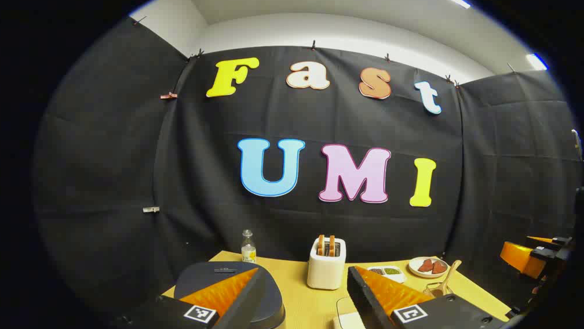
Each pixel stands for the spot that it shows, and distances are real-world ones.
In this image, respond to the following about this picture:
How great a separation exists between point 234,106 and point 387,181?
35.59 inches

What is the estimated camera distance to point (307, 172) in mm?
860

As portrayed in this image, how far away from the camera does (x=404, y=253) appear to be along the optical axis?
739mm

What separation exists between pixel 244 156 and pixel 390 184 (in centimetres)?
73.2

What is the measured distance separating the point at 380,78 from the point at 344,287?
1167mm

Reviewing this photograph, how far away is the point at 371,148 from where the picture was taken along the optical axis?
84.0 centimetres

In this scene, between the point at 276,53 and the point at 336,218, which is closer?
the point at 336,218

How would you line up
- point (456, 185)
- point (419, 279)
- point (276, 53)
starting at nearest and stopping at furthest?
point (419, 279)
point (456, 185)
point (276, 53)

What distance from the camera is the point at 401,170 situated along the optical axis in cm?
80.3

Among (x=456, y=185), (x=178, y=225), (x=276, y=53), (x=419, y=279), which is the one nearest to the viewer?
(x=419, y=279)

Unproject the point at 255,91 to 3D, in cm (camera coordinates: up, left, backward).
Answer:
(45.6, 20.7, -94.0)

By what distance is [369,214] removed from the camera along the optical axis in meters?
0.80

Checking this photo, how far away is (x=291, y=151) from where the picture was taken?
0.88 m

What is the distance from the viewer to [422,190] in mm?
750

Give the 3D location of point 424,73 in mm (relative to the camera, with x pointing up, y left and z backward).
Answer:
(705, -815, -819)

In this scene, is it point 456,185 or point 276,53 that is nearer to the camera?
point 456,185

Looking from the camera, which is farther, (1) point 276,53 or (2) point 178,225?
(1) point 276,53

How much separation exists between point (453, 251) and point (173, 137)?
5.624 feet

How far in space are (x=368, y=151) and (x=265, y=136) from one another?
50.7 centimetres

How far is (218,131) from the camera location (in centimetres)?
92.3

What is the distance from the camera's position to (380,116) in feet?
2.76

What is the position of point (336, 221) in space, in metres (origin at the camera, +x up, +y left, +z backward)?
(-0.301, -0.210, -0.812)

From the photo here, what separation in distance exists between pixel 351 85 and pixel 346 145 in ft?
1.29
